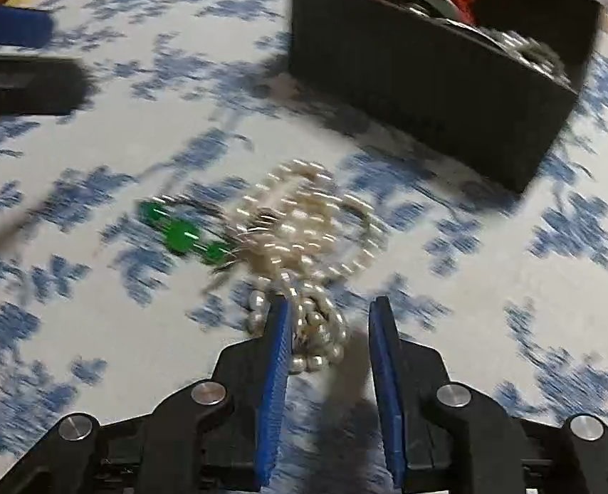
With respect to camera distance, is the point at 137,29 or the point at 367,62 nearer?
the point at 367,62

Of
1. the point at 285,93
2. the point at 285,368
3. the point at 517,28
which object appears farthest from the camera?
the point at 517,28

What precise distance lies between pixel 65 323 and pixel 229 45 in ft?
0.548

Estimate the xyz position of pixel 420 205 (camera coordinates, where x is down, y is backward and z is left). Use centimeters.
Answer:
(-1.6, -16.5, -4.5)

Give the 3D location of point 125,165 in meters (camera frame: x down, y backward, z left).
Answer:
(-0.032, -0.170, 0.075)

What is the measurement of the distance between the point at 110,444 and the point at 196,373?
0.180 ft

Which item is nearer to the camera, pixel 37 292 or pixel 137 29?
pixel 37 292

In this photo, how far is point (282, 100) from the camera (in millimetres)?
196

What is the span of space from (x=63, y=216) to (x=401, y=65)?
14.7cm

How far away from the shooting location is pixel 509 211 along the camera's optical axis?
16.5 cm

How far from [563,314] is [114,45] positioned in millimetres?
265

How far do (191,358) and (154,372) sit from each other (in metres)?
0.013

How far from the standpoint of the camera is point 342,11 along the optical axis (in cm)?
15.8

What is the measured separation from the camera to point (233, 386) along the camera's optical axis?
0.286ft

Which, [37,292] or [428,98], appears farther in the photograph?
[428,98]

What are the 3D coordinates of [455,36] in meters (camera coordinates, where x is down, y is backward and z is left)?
(-0.074, -0.136, -0.053)

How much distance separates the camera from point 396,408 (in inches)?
3.14

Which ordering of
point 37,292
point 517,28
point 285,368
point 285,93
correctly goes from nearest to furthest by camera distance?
1. point 285,368
2. point 37,292
3. point 285,93
4. point 517,28

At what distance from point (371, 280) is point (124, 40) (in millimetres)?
200

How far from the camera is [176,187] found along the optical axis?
16.5 cm

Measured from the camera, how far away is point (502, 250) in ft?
0.507

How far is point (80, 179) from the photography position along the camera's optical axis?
0.542 ft

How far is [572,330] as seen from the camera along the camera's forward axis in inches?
5.37
